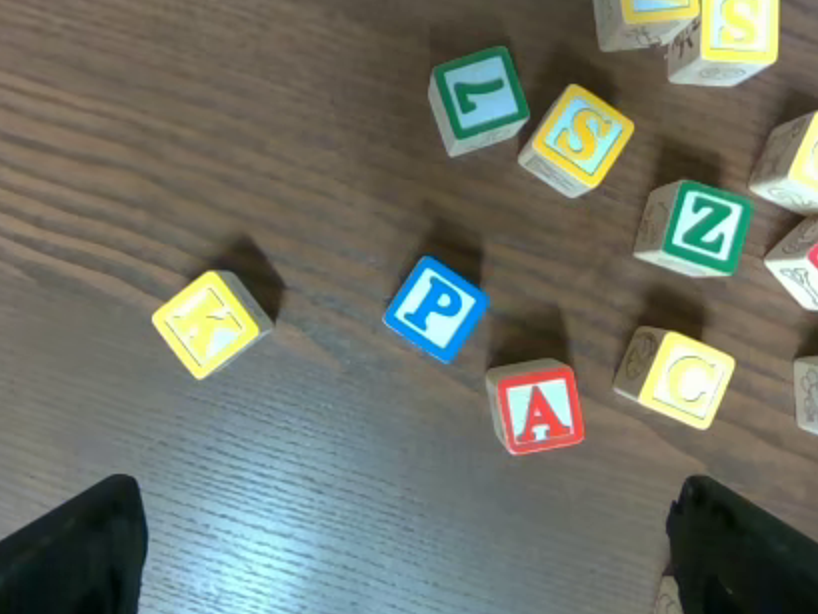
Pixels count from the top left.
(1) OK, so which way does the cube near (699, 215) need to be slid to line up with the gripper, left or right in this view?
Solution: left
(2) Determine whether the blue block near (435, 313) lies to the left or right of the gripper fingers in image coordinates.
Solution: right
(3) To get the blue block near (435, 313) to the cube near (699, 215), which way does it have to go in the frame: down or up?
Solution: up
